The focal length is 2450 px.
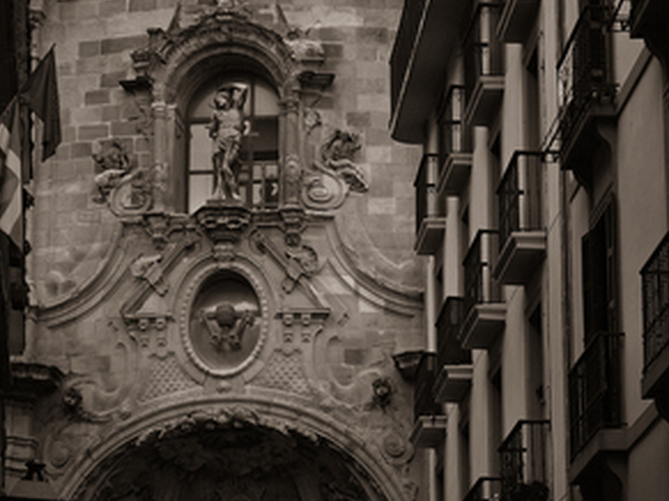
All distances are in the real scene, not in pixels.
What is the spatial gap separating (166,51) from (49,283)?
3516mm

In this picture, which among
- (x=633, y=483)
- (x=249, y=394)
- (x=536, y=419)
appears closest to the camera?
(x=633, y=483)

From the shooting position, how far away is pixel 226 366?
32641 millimetres

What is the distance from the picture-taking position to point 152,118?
32993 millimetres

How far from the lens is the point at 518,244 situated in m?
20.8

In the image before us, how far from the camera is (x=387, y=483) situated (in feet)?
105

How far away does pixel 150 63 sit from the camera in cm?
3333

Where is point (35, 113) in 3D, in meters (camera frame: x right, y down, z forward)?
(-3.30, -1.51, 27.21)

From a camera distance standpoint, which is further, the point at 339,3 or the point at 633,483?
the point at 339,3

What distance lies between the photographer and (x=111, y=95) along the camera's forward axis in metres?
33.4

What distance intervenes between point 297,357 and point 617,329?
15724 millimetres

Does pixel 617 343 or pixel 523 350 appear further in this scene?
pixel 523 350

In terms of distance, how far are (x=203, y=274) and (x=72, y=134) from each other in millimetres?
2643

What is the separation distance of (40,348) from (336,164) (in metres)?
4.68

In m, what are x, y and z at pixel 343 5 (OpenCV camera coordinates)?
(0.13, -3.39, 33.96)

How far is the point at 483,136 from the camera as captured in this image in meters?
24.7

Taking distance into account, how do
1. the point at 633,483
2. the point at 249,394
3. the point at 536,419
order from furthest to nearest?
the point at 249,394, the point at 536,419, the point at 633,483

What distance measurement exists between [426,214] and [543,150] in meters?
8.18

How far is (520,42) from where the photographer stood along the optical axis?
22.5m

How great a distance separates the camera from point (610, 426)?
16.8 meters

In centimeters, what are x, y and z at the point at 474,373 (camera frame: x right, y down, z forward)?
(144, 126, 2515)

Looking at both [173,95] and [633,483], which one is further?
[173,95]

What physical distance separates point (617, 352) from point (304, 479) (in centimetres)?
1642
